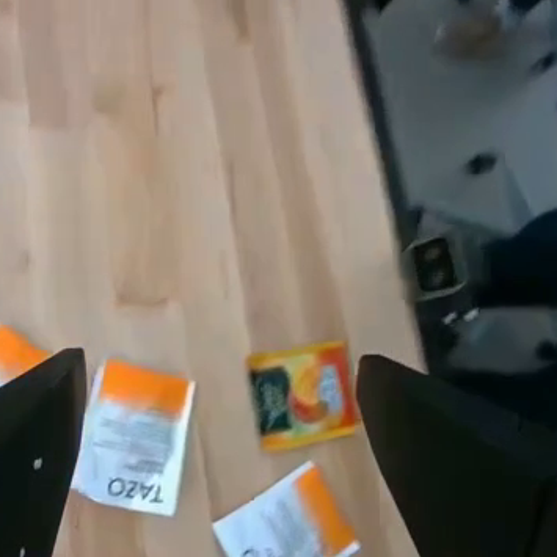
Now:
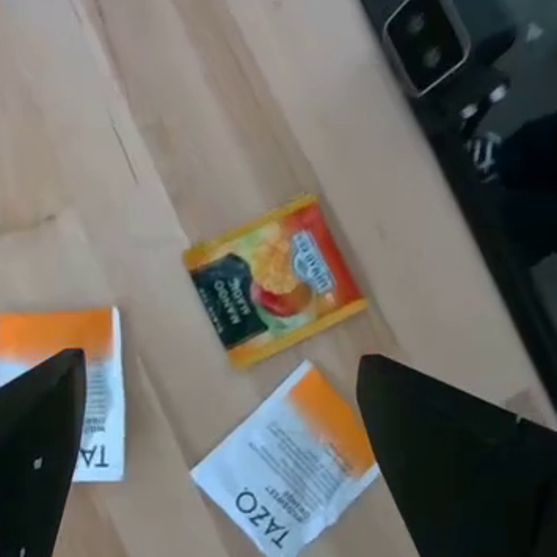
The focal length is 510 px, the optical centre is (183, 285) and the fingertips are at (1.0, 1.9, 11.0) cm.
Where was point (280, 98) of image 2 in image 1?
[333, 269]
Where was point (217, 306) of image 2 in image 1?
[262, 401]
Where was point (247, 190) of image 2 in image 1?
[298, 326]
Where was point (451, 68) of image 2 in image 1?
[446, 289]
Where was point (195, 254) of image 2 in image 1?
[255, 359]
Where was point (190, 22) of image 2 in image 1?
[287, 201]
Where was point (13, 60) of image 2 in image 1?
[165, 184]
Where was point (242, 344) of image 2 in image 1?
[272, 434]
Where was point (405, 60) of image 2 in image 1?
[419, 274]
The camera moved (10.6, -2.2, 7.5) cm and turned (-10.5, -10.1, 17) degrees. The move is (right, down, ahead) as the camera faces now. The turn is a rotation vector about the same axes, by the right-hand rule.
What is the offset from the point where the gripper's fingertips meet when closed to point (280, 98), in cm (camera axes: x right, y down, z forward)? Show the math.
Match in image 1: (333, 269)
Lens distortion: small
With the camera's turn undone = (333, 269) rotated by (10.5, 10.1, -17) degrees = (415, 108)
Shift in x = 415 - 280 = 135 px
Pixels from centre = 415 - 183 = 232 px
Depth = (focal length * move right - pixels from centre * move ahead) / shift = (510 * 10.6 - 232 * 7.5) / 135 = (5406 - 1740) / 135 = 3666 / 135 = 27.2 cm
Right of the camera = (x - centre x) * depth / focal length = (280 - 183) * 27.2 / 510 = 5.2 cm
Down from the camera = (y - centre y) * depth / focal length = (98 - 285) * 27.2 / 510 = -10.0 cm
From the fingertips = (right, down, depth) - fingertips = (5.2, -10.0, 27.2) - (1.0, 1.9, 11.0) = (4.2, -11.9, 16.2) cm
Between the fingers? no
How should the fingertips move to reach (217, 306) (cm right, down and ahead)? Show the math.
Match in image 1: (262, 401)
Lens distortion: small
With the camera's turn undone = (262, 401) rotated by (10.5, 10.1, -17) degrees = (372, 268)
Shift in x = 372 - 217 = 155 px
Pixels from centre = 372 - 183 = 189 px
Depth = (focal length * move right - pixels from centre * move ahead) / shift = (510 * 10.6 - 189 * 7.5) / 155 = (5406 - 1417.5) / 155 = 3988.5 / 155 = 25.7 cm
Right of the camera = (x - centre x) * depth / focal length = (217 - 183) * 25.7 / 510 = 1.7 cm
Down from the camera = (y - centre y) * depth / focal length = (306 - 285) * 25.7 / 510 = 1.1 cm
From the fingertips = (right, down, depth) - fingertips = (1.7, 1.1, 25.7) - (1.0, 1.9, 11.0) = (0.7, -0.8, 14.7) cm
Between the fingers? no
